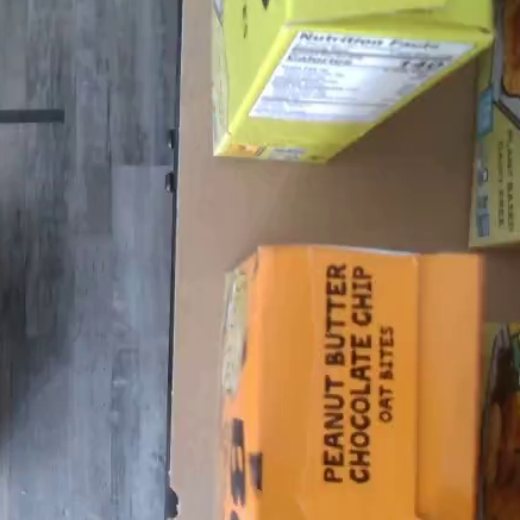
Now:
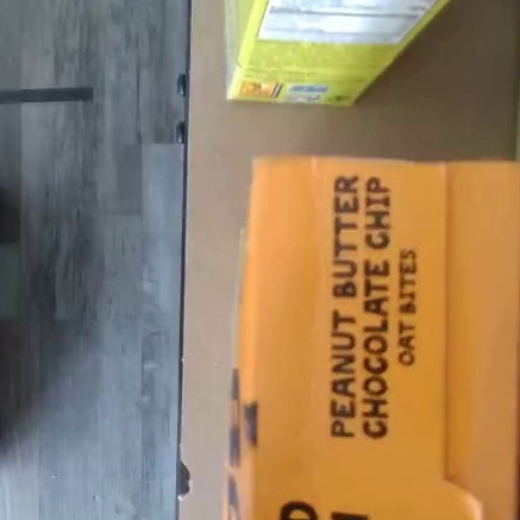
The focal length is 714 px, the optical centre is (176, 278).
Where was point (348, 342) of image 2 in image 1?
[337, 402]
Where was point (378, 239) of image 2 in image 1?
[363, 317]
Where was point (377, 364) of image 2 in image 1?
[362, 421]
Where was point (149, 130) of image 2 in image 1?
[119, 152]
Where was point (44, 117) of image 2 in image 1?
[16, 138]
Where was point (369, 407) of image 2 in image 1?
[355, 457]
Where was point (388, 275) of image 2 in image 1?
[370, 347]
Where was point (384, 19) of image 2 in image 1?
[360, 107]
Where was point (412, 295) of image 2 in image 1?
[390, 364]
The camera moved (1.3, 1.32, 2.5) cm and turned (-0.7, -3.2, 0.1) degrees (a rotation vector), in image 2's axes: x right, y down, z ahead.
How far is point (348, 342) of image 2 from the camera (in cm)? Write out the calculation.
Same point in image 1: (337, 402)
Lens distortion: small
Corrected for the turn = (337, 402) rotated by (0.7, 3.2, -0.1) degrees = (379, 394)
Shift in y = 394 − 342 = 52 px
Pixels from centre = 394 − 278 = 116 px
Depth = (focal length × move down − pixels from centre × move ahead) / shift = (714 × 1.32 − 116 × 2.5) / 52 = (942.48 − 290) / 52 = 652.48 / 52 = 12.5 cm
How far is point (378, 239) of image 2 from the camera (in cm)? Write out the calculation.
Same point in image 1: (363, 317)
Lens distortion: small
Corrected for the turn = (363, 317) rotated by (0.7, 3.2, -0.1) degrees = (406, 308)
Shift in y = 308 − 239 = 69 px
Pixels from centre = 308 − 278 = 30 px
Depth = (focal length × move down − pixels from centre × move ahead) / shift = (714 × 1.32 − 30 × 2.5) / 69 = (942.48 − 75) / 69 = 867.48 / 69 = 12.6 cm
